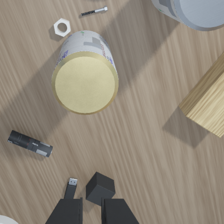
**camera to the battery at (29, 143) distance pls**
around 43.3 cm

**The surface at (160, 117) — depth?**
around 44.9 cm

**How far apart are the can at (85, 74) and the nut at (60, 32) in real space, point to point?**
around 11.9 cm

**Tell me how far it is between the bolt at (95, 11) and the surface at (160, 117).**
around 17.8 cm

**Which lies at a shorter distance from the camera: the can at (85, 74) or the plug at (71, 188)?**
the can

